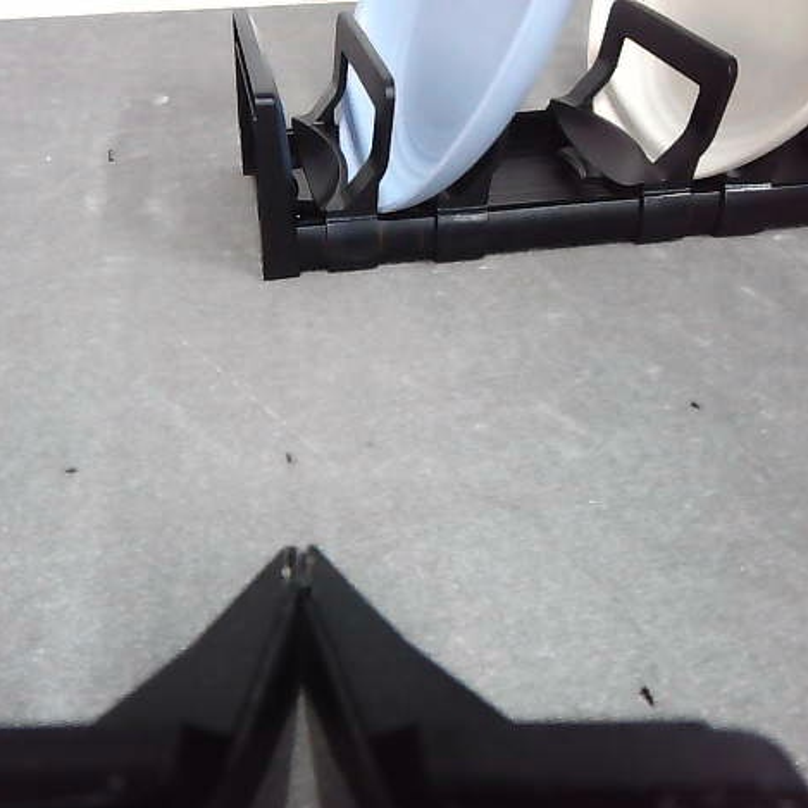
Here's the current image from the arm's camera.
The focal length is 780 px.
Across and up/down, how far is the blue plate seen at (459, 87) from where the TCP is pointing? Give it in cm.
Answer: Right 6.9 centimeters; up 8.5 centimeters.
how far till the fingertips are even with the blue plate seen at (459, 87)
Give it in cm.
Answer: 26.6 centimeters.
How far away is the yellow plate seen at (769, 69) from the hand's fingertips? Give it in cm.
Answer: 36.0 centimeters.
